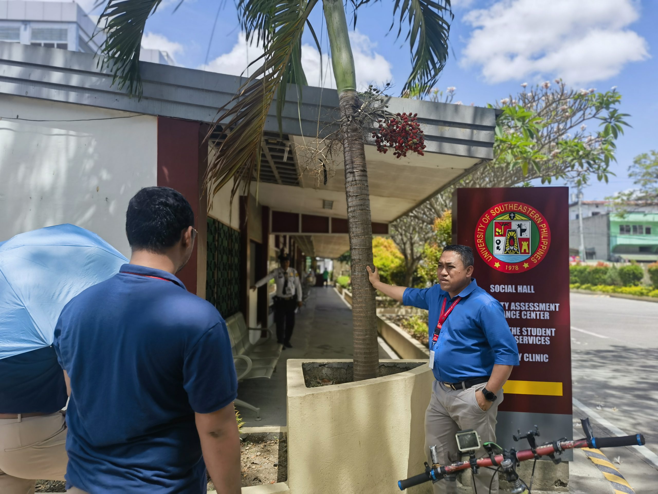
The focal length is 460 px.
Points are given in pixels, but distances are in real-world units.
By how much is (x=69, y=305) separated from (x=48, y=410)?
2.87ft

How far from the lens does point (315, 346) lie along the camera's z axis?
32.4ft

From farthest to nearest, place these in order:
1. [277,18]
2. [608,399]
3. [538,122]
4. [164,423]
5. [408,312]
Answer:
[408,312] → [538,122] → [608,399] → [277,18] → [164,423]

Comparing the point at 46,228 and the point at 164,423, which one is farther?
the point at 46,228

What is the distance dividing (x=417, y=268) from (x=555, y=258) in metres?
11.2

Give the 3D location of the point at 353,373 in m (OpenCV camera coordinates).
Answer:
(0.21, 1.09, 3.97)

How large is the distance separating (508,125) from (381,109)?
5.91m

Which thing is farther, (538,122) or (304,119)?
(538,122)

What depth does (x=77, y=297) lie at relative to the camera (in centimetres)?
151

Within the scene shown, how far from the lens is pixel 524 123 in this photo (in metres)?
8.03

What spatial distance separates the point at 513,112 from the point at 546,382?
543 centimetres

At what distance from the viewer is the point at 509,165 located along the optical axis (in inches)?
355

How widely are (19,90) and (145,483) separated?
4.51 metres

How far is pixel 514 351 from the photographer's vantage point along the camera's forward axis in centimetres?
274

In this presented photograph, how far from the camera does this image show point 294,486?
2.89 metres

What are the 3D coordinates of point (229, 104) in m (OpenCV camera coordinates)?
(-0.89, -1.28, 4.11)

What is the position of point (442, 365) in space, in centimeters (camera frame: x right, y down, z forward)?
(73, 77, 295)

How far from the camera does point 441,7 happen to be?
182 inches

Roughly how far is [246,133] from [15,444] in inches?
99.8

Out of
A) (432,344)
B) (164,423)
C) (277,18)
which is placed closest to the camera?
(164,423)

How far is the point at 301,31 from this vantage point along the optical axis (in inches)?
146

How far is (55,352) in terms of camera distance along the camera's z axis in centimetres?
196

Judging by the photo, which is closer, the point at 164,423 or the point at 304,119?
the point at 164,423
